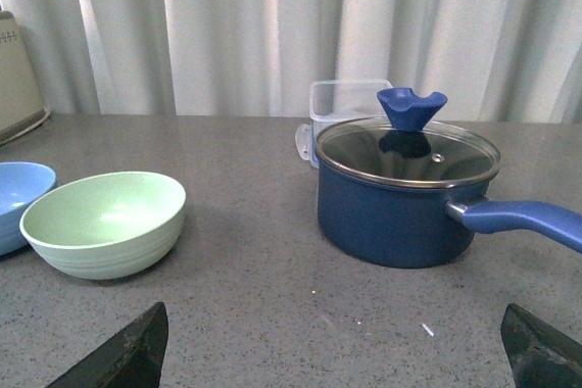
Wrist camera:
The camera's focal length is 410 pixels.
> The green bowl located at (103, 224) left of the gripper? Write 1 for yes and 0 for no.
1
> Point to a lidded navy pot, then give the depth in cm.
(395, 217), 33.9 centimetres
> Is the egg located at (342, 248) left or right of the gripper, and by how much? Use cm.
No egg in view
